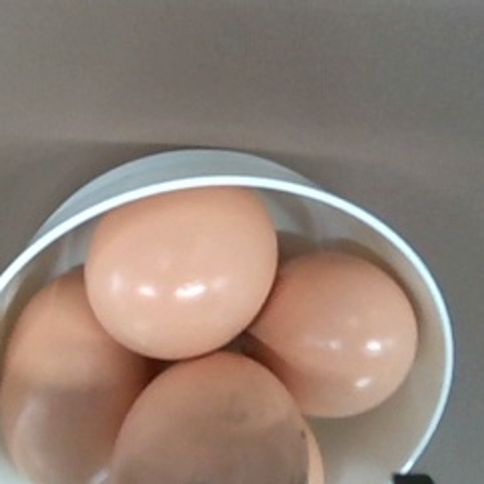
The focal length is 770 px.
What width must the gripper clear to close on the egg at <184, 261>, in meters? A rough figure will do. roughly 0.04 m
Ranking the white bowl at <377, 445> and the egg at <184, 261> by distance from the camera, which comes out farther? the white bowl
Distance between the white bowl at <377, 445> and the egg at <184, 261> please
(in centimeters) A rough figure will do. roughly 8 cm
